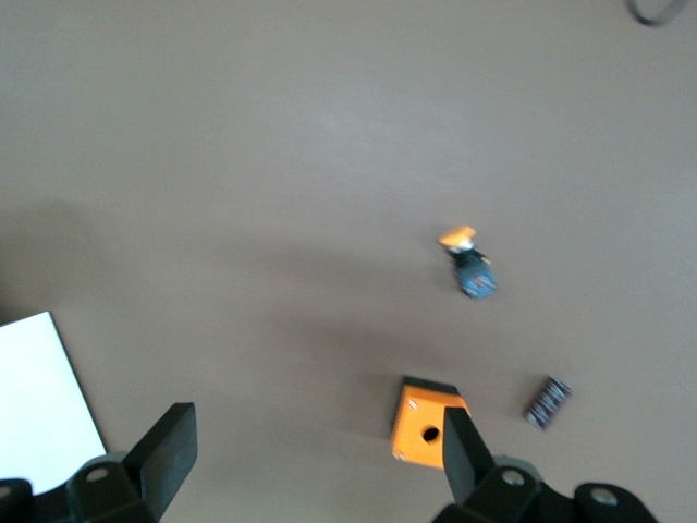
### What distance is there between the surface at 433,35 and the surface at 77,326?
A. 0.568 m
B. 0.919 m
A

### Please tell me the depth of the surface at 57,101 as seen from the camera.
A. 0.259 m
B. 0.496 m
B

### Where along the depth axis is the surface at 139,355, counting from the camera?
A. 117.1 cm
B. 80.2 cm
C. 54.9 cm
C

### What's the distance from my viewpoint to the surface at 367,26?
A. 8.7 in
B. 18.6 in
B

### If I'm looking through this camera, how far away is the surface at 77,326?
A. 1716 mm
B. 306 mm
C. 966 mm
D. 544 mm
D

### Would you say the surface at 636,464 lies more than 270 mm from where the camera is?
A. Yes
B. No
A

